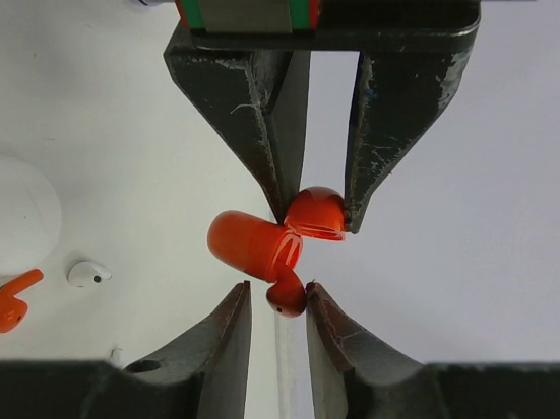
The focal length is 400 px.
In which direction, left or right, would the white earbud @ (85, 274) travel across the frame if it were brought toward the middle?
Right
For the slowest grab of the red earbud @ (4, 313), should the gripper parked at the right or left edge of the picture be used?
Right
